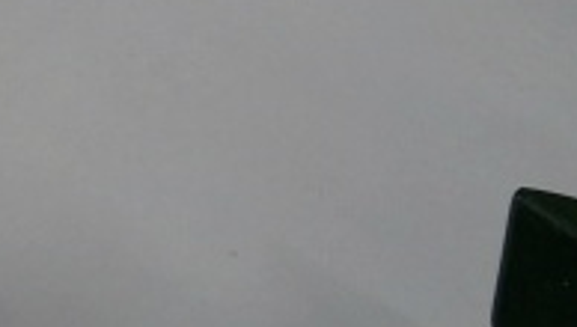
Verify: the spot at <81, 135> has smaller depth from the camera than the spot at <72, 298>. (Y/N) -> N
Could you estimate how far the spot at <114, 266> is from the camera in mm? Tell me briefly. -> The spot at <114, 266> sits about 142mm away.
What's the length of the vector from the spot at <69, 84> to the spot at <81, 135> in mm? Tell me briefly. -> approx 20mm
